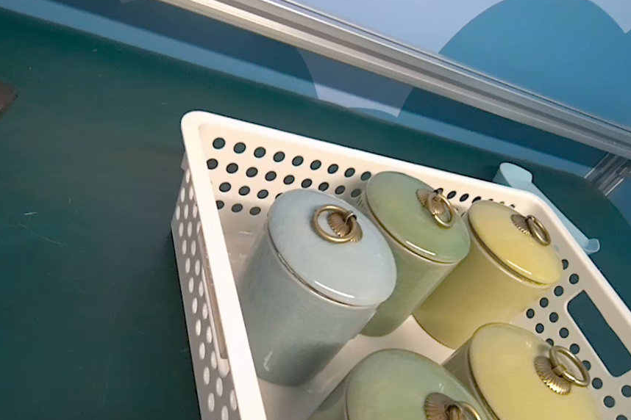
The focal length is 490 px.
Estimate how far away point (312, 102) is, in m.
0.550
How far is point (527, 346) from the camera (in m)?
0.260
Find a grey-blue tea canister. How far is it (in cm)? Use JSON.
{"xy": [320, 270], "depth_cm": 24.3}
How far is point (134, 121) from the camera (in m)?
0.401
